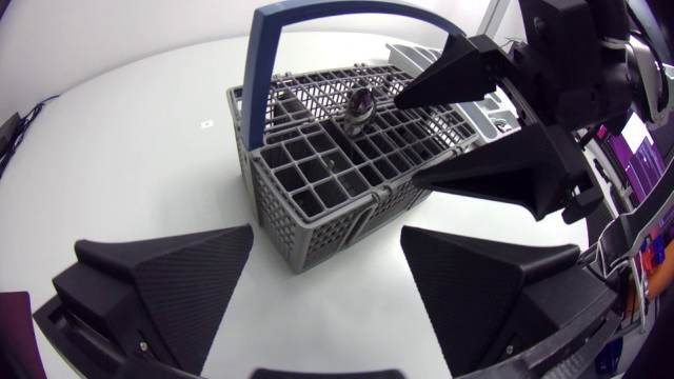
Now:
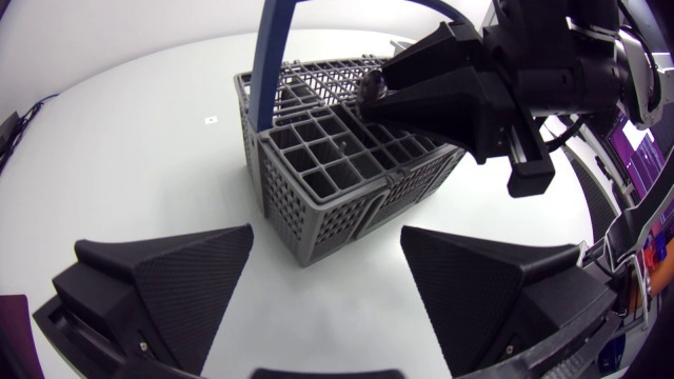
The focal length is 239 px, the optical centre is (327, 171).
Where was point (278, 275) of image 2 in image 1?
[274, 280]
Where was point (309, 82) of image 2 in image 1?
[300, 95]
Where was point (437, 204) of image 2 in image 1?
[430, 209]
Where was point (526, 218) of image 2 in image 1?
[519, 221]
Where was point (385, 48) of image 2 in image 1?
[380, 53]
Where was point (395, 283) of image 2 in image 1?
[388, 287]
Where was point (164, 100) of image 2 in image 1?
[160, 106]
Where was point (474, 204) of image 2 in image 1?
[467, 208]
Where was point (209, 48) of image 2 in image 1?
[204, 53]
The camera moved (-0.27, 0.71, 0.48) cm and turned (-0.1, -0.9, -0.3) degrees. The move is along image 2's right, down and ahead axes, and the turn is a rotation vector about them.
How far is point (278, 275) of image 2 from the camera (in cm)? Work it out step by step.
In image 1: (274, 280)
Lens distortion: too large to triangulate
Depth ≈ 20.3 cm
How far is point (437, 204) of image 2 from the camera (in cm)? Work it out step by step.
In image 1: (430, 209)
Lens distortion: too large to triangulate
Depth ≈ 28.6 cm
